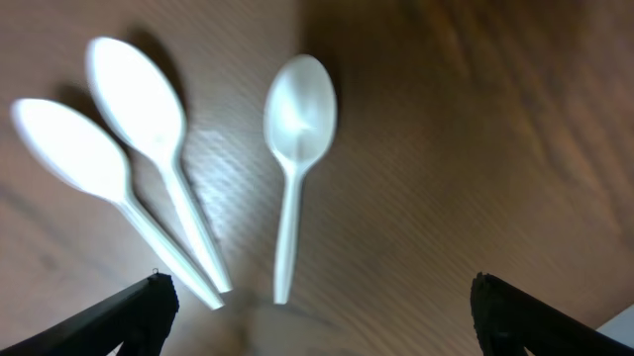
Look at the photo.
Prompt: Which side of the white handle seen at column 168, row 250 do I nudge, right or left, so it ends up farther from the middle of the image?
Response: right

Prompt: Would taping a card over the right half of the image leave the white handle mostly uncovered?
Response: yes

